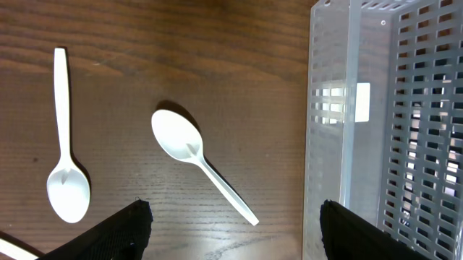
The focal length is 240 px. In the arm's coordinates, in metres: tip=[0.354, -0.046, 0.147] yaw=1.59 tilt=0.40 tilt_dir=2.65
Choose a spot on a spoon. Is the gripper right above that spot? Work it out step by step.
Spoon: pixel (177, 136)
Going straight down, the gripper lands at: (202, 146)
Error right in the image ≈ -0.025 m
Error up in the image ≈ 0.011 m
Image right, in the arm's axes = (cos(yaw), sin(yaw)) = (cos(1.59), sin(1.59)) = (-0.019, 1.000)
Image up, in the arm's axes = (-sin(yaw), cos(yaw)) = (-1.000, -0.019)
Move = error right * image right + error up * image up = -0.025 * (-0.019, 1.000) + 0.011 * (-1.000, -0.019) = (-0.011, -0.025) m
Goal = tip + move = (0.354, -0.046) + (-0.011, -0.025) = (0.343, -0.071) m
Distance to move = sqrt((-0.011)^2 + (-0.025)^2) = 0.027 m
Lined up (within 0.02 m)? 0.027 >= 0.02, so no
